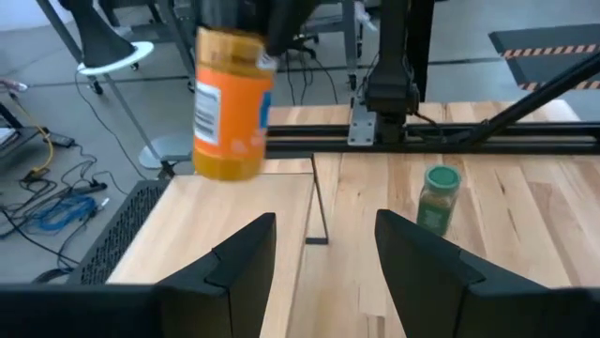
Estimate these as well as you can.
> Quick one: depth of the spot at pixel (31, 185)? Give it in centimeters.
Looks like 200.3 centimeters.
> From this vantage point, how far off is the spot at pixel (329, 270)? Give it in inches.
Estimated at 17.3 inches.
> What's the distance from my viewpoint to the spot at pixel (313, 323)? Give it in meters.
Close to 0.389 meters.
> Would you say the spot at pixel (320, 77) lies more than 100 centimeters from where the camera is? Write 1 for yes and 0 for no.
1
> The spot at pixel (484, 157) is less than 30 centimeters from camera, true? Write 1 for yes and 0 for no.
0
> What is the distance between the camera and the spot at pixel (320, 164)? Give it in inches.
Maybe 24.1 inches.
